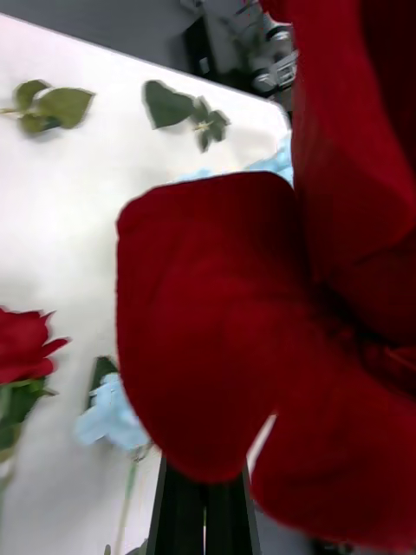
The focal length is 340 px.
For this image, is the camera closer to the spot at pixel x=287, y=34 or not, when compared with the spot at pixel x=94, y=496? Answer yes or no.
no
The spot at pixel x=235, y=65: less than 1000mm from camera? Answer yes or no.
no
how much farther is the spot at pixel x=117, y=148 compared to the spot at pixel x=65, y=138
roughly 64mm
Depth reading at the spot at pixel x=17, y=174?
roughly 354mm
Find the depth of the spot at pixel x=110, y=10.
roughly 1627mm
What's the spatial distance between the spot at pixel x=65, y=138 and the spot at pixel x=94, y=496?
roughly 405mm
